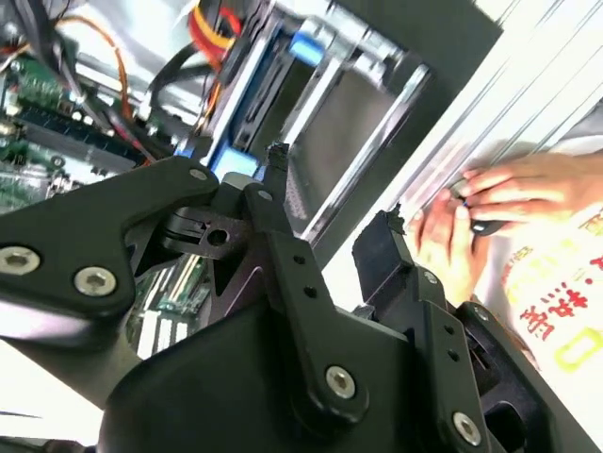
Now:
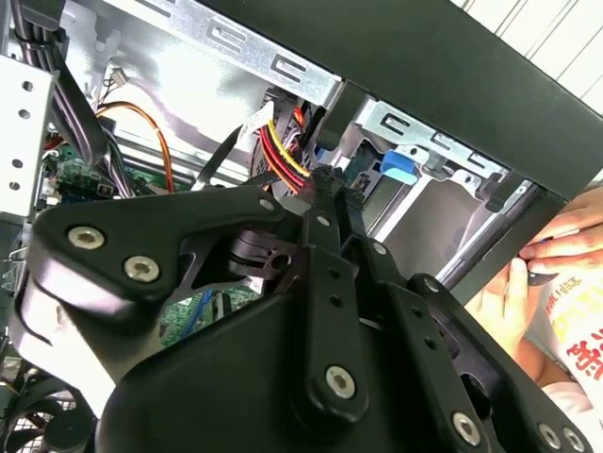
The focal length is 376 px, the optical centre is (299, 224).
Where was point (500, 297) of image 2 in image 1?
[445, 246]
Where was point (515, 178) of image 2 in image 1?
[411, 63]
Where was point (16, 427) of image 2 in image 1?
out of view
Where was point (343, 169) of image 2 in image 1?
[260, 51]
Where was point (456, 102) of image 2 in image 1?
out of view
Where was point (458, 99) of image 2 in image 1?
out of view
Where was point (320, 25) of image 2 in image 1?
out of view
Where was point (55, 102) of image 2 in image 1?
out of view
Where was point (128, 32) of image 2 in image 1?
out of view
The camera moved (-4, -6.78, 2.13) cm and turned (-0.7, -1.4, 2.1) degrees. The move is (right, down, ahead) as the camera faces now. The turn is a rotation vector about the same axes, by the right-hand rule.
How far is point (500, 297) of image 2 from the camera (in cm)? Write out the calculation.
Same point in image 1: (445, 246)
Lens distortion: small
With the camera's turn undone = (445, 246) rotated by (0.7, 1.4, -2.1) degrees = (456, 236)
Parallax in y = 236 − 297 = -61 px
Pixels from centre = 236 − 224 = 12 px
Depth = (focal length × move down − pixels from centre × move ahead) / parallax = (376 × (-6.78) − 12 × 2.13) / (-61) = (-2549.28 − 25.56) / (-61) = -2574.84 / (-61) = 42.2 cm
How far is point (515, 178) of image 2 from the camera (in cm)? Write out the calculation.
Same point in image 1: (411, 63)
Lens distortion: small
With the camera's turn undone = (411, 63) rotated by (0.7, 1.4, -2.1) degrees = (416, 52)
Parallax in y = 52 − 178 = -126 px
Pixels from centre = 52 − 224 = -172 px
Depth = (focal length × move down − pixels from centre × move ahead) / parallax = (376 × (-6.78) − (-172) × 2.13) / (-126) = (-2549.28 − (-366.36)) / (-126) = -2182.92 / (-126) = 17.3 cm
